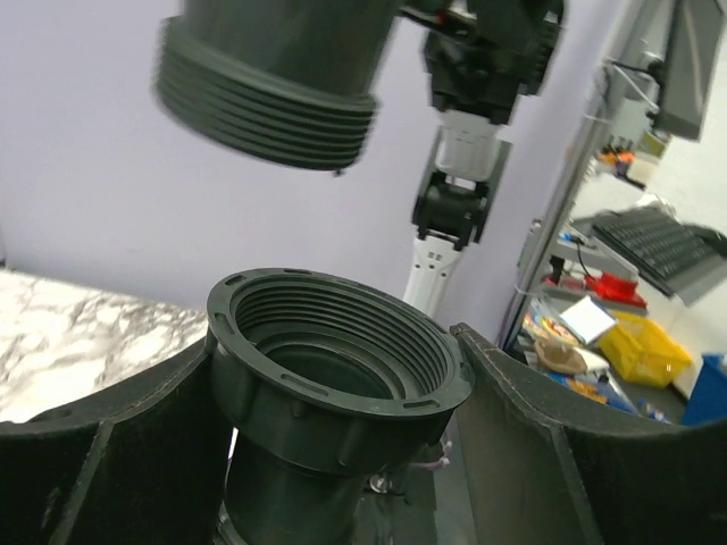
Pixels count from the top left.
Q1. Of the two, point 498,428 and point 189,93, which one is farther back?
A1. Point 189,93 sits farther back.

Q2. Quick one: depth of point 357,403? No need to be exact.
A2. It's about 3 in away.

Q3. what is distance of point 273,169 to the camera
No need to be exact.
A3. The camera is 32 in from point 273,169.

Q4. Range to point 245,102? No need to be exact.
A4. The camera is 4 in from point 245,102.

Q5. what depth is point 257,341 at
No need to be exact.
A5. It's roughly 5 in from the lens.

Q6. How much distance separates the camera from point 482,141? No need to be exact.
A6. 16 in, roughly.

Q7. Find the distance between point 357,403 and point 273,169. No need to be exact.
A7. 31 in or so.

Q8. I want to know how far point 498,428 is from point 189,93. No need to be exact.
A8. Around 4 in.

